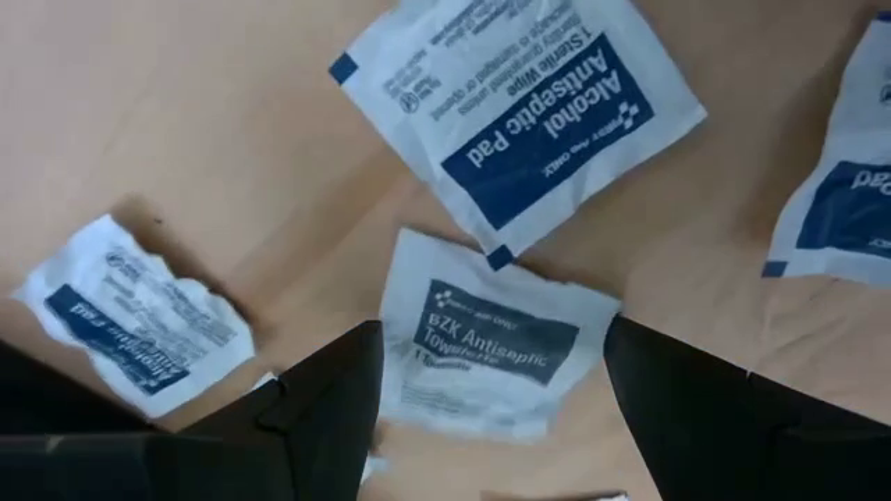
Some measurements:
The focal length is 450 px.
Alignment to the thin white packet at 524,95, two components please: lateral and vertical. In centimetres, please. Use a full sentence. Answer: The horizontal and vertical correction to target the thin white packet at 524,95 is 0.3 cm to the right and 5.5 cm up.
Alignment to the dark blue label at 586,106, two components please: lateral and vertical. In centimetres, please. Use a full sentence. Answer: The horizontal and vertical correction to target the dark blue label at 586,106 is 1.4 cm to the right and 5.3 cm up.
